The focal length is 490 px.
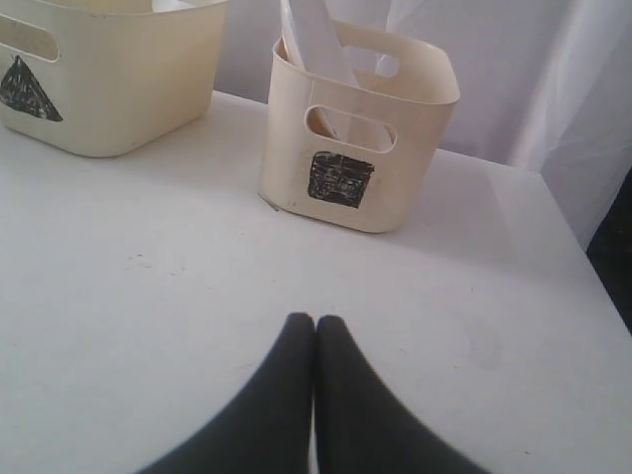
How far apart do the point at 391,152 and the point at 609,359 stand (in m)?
0.246

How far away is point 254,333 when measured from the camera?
0.353m

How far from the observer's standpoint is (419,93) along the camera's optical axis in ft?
2.053

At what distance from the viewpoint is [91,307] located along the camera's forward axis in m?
0.342

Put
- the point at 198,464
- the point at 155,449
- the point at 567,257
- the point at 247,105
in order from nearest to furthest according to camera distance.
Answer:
the point at 198,464 < the point at 155,449 < the point at 567,257 < the point at 247,105

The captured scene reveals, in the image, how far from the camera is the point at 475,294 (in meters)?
0.446

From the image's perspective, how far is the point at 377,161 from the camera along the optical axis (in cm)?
44.1

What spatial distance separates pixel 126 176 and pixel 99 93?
0.082 metres

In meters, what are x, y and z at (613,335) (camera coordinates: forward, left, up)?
(0.438, -0.258, -0.086)

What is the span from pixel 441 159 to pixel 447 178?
0.063m

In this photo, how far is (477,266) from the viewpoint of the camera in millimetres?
486

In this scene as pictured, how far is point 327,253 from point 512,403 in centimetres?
19.0

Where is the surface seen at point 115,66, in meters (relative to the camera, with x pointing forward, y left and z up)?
(0.452, 0.184, 0.156)

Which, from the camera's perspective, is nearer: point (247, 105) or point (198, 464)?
point (198, 464)

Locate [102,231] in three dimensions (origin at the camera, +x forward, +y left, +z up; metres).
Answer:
(0.415, 0.177, 0.005)

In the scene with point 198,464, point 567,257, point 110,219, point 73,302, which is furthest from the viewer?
point 567,257

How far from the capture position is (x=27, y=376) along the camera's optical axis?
0.951ft

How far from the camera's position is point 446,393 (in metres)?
0.344

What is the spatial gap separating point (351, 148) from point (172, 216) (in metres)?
0.174

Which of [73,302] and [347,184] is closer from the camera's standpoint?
[73,302]

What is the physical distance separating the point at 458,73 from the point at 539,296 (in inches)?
16.93

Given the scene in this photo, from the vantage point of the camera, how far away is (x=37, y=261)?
0.370 meters
